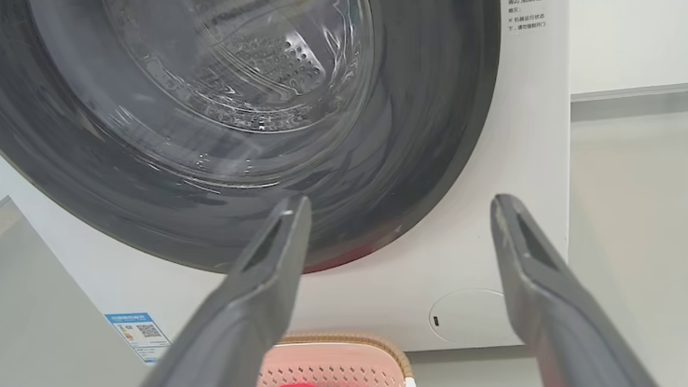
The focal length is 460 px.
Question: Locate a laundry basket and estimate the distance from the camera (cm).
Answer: (354, 366), 50.6 cm

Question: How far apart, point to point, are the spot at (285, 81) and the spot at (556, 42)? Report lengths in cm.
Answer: 25.4

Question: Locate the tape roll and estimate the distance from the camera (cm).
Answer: Can't see any tape roll

